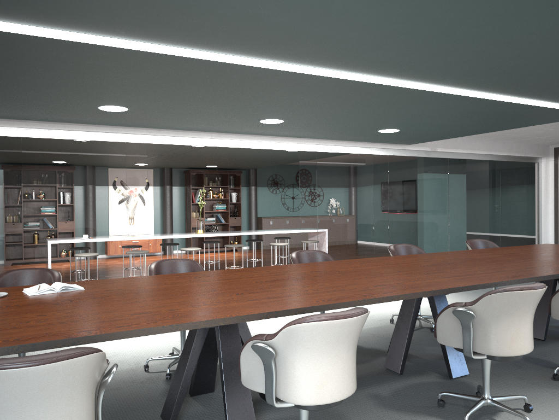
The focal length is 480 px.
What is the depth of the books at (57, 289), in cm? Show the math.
Opposite edges: (23, 292), (79, 285)
Physical size ~ 31.9 cm
Size in pixels = sqrt((79 - 23)**2 + (292 - 285)**2) = 56 px
Distance = focal length * physical size / size in pixels = 480 * 31.9 / 56 = 273.4 cm
